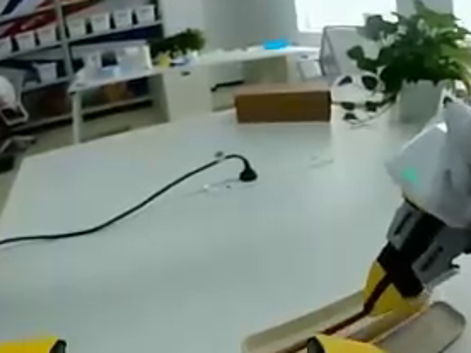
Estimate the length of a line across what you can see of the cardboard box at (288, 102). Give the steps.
Physical size ≈ 29.5 cm
Opposite edges: (236, 102), (330, 102)
Apparent size = 330 - 236 = 94 px
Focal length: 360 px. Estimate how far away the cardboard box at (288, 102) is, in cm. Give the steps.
Distance = focal length × physical size / apparent size = 360 × 29.5 / 94 = 113.0 cm
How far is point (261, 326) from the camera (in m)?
0.377
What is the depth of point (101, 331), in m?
0.396
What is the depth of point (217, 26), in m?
5.495
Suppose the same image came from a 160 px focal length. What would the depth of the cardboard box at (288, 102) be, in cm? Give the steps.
Distance = focal length × physical size / apparent size = 160 × 29.5 / 94 = 50.2 cm
